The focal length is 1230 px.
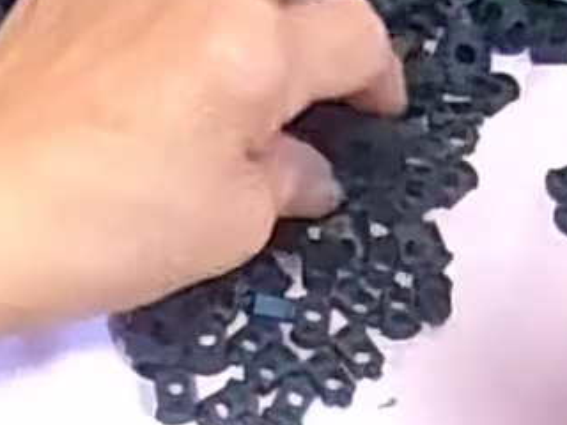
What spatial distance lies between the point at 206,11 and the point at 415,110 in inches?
4.67

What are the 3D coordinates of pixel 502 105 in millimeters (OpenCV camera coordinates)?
(65, -31, 375)

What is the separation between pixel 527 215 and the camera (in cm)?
35.8

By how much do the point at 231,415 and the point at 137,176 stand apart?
0.080 m

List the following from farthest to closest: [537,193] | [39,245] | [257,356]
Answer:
1. [537,193]
2. [257,356]
3. [39,245]

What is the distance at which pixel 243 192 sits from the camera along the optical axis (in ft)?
0.911

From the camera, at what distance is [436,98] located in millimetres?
372

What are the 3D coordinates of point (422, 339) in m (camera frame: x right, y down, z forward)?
(0.037, 0.034, 0.333)

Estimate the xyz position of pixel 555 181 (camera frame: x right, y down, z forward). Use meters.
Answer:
(0.078, -0.009, 0.363)

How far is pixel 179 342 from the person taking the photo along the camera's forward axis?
31.9cm

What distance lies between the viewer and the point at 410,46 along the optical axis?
0.377m

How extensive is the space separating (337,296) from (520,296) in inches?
2.10

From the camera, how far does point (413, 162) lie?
359mm

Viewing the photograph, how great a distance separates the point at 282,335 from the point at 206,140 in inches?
3.02

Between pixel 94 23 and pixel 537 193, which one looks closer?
pixel 94 23

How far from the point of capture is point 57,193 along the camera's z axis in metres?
0.257

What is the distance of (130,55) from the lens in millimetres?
268

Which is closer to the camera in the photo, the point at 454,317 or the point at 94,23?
the point at 94,23

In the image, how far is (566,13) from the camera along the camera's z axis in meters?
0.388

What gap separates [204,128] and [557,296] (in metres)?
0.134

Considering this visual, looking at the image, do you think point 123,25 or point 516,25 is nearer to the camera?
point 123,25

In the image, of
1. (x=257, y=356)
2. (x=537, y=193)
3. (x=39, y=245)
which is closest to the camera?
(x=39, y=245)

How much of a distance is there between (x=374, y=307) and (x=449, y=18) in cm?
10.0
